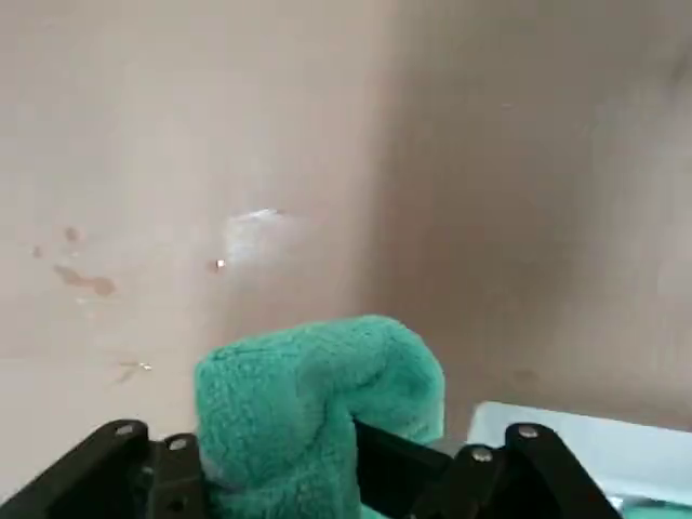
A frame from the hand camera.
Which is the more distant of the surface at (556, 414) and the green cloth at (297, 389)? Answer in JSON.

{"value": "surface at (556, 414)"}

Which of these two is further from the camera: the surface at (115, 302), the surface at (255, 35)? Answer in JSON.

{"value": "surface at (115, 302)"}

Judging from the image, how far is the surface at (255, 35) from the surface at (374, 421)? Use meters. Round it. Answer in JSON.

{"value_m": 0.29}

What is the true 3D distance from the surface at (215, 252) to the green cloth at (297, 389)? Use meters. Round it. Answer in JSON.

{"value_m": 0.28}

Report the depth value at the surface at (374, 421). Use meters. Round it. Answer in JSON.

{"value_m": 0.12}

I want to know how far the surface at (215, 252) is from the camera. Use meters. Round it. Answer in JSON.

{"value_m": 0.37}

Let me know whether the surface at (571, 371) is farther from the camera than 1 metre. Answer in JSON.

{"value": false}

